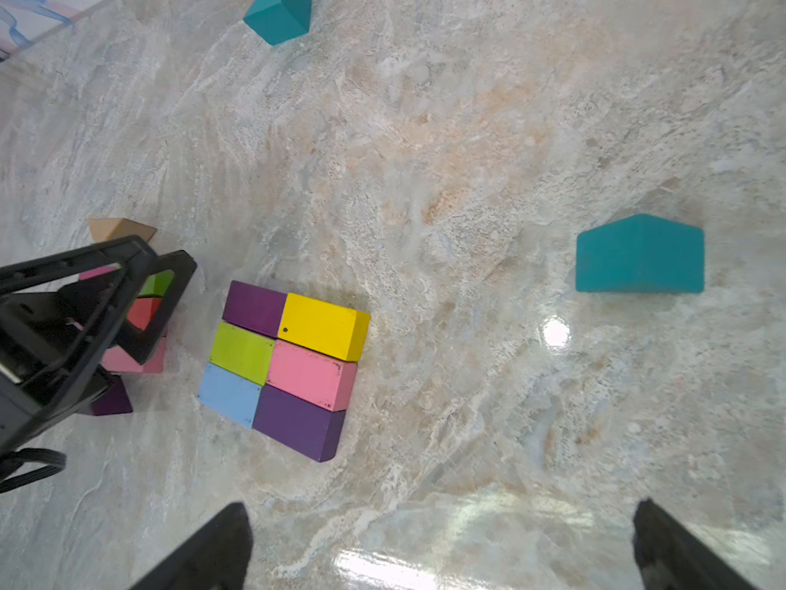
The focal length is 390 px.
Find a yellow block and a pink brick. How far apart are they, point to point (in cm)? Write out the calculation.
Yellow block: pixel (319, 326), depth ≈ 25.5 cm
Pink brick: pixel (307, 374), depth ≈ 25.3 cm
Difference across the image ≈ 3.0 cm
Depth difference = 25.5 - 25.3 = 0.2 cm
Distance = √(difference across the image² + depth difference²) = √(3.0² + 0.2²) = 3.0 cm
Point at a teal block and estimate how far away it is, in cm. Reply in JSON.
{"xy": [643, 253], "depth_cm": 17.3}
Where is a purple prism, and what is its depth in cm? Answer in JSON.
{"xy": [292, 420], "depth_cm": 25.2}
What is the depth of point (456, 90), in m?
0.256
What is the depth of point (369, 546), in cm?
23.5
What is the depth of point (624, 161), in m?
0.209
